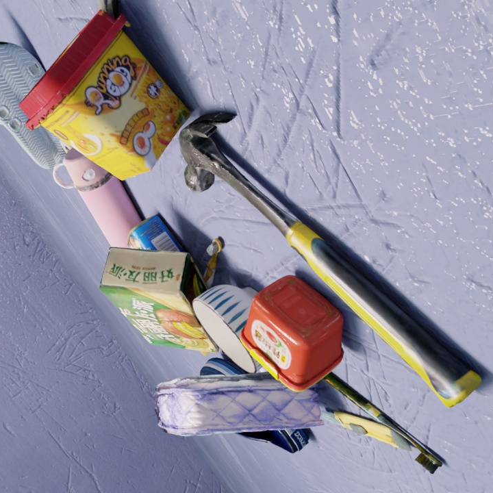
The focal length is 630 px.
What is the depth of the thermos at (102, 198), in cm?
98.5
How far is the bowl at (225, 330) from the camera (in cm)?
77.7
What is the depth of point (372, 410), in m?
0.68
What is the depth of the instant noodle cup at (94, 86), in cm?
59.0
